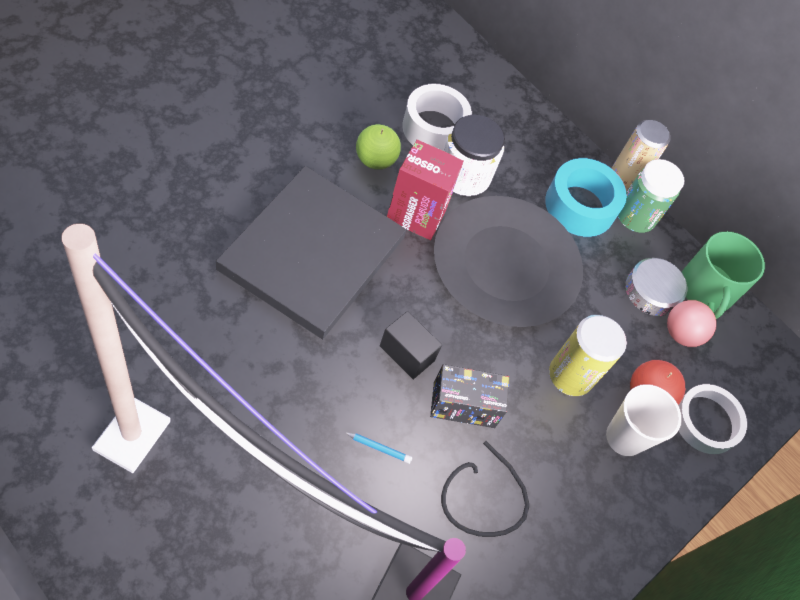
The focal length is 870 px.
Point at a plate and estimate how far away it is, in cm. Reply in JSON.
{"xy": [508, 261], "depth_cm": 129.3}
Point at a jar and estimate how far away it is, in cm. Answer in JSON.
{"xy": [475, 152], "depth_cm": 126.1}
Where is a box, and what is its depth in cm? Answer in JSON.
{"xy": [469, 396], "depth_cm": 111.3}
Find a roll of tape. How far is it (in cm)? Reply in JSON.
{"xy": [436, 103], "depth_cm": 140.3}
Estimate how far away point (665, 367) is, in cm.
117.7
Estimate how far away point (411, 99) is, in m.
1.36
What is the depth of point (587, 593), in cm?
107.6
